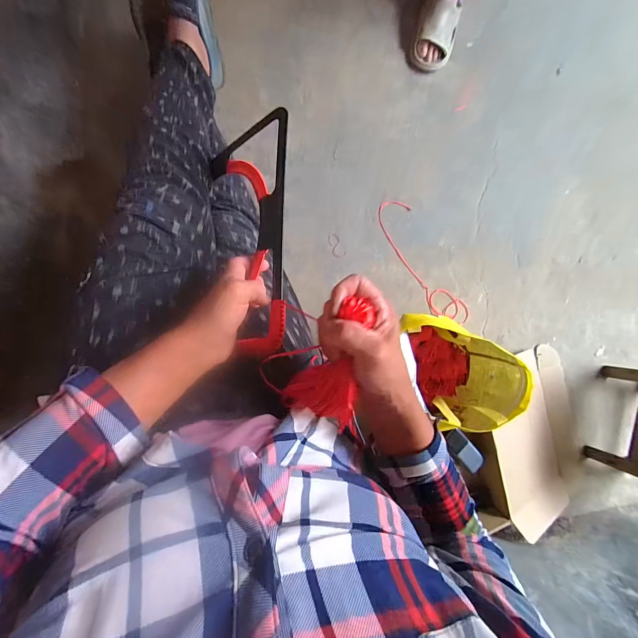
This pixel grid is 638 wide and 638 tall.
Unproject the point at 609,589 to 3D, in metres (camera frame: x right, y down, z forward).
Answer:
(0.615, 0.572, 0.650)

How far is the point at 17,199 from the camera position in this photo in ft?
2.188

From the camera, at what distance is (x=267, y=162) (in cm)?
73.1

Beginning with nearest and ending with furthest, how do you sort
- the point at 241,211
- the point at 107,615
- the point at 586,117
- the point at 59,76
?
the point at 107,615 → the point at 241,211 → the point at 59,76 → the point at 586,117

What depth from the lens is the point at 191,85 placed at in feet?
1.721

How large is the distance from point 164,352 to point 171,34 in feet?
1.911

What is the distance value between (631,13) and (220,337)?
158.8 cm

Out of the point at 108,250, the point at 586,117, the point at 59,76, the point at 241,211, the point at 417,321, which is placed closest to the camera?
the point at 108,250

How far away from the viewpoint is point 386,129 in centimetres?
77.4

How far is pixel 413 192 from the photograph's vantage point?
0.792 m

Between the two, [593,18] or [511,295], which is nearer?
[511,295]

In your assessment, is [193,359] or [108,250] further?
[108,250]

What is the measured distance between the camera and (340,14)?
0.738 meters

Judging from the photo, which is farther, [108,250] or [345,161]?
[345,161]

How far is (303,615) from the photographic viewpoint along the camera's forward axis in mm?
185

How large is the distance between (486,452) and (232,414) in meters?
0.718

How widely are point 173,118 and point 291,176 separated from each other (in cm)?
29.6

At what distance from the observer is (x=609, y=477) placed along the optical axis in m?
0.908

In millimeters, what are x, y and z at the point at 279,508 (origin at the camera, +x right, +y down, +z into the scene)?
(-31, 150, 243)

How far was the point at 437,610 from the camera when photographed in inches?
8.34

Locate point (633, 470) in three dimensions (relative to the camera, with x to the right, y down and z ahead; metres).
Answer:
(0.804, 0.389, 0.785)

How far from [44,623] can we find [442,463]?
31.7 cm

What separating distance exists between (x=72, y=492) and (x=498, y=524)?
930 mm
